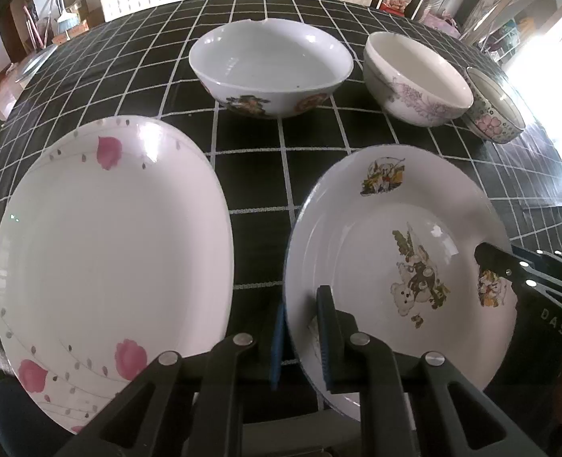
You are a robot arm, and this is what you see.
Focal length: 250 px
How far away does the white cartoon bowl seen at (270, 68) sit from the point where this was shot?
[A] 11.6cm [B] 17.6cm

B

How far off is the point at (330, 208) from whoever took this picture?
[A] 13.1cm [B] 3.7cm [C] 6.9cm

A

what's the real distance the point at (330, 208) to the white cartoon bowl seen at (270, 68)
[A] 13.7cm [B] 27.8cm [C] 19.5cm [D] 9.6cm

A

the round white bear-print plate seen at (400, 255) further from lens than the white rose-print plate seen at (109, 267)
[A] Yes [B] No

A

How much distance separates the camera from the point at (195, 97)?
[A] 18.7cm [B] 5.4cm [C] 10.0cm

A

